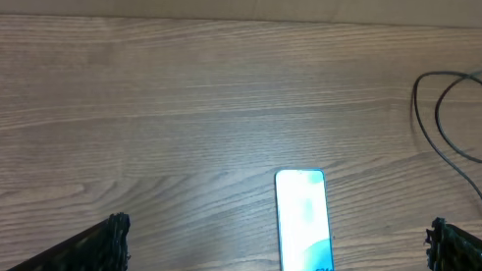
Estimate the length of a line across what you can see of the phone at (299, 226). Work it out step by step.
Actual span: about 7.4 cm
Edges: (279, 228), (329, 225)
Apparent span = sqrt((329 - 279)^2 + (228 - 225)^2) = 50 px
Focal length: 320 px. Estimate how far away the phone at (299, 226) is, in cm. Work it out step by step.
Depth = focal length * actual span / apparent span = 320 * 7.4 / 50 = 47.4 cm
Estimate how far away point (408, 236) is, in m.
0.500
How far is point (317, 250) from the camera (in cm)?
45.2
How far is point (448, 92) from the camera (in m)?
0.605
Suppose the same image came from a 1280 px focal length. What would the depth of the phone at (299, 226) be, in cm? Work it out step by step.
Depth = focal length * actual span / apparent span = 1280 * 7.4 / 50 = 189.4 cm
